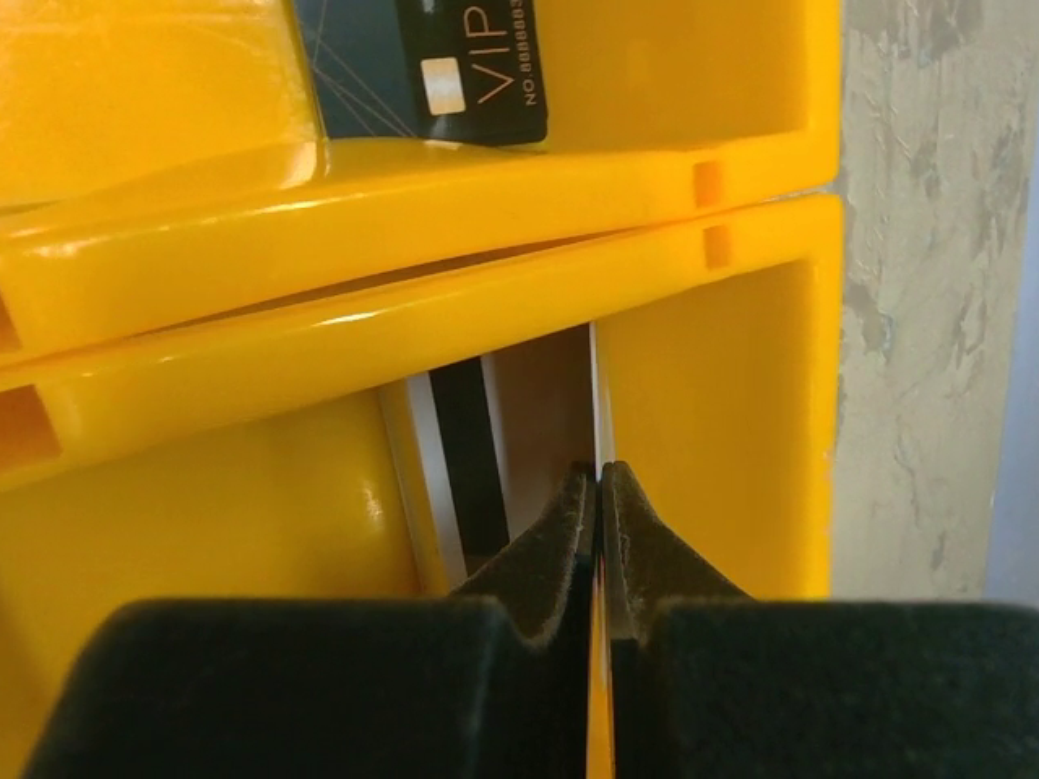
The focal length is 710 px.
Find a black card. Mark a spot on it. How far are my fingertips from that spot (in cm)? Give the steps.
Where the fingertips would meet: at (598, 473), depth ≈ 15.0 cm
Black card: at (422, 64), depth ≈ 14.5 cm
Forward = object depth − fingertip depth = 14.5 − 15.0 = -0.5 cm
Right of the fingertips ≈ -3.6 cm
Down from the fingertips ≈ -8.5 cm
Total distance = √(forward² + right² + down²) = √((-0.5)² + (-3.6)² + (-8.5)²) = 9.2 cm
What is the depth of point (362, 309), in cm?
8.0
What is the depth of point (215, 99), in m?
0.128
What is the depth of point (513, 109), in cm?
15.8
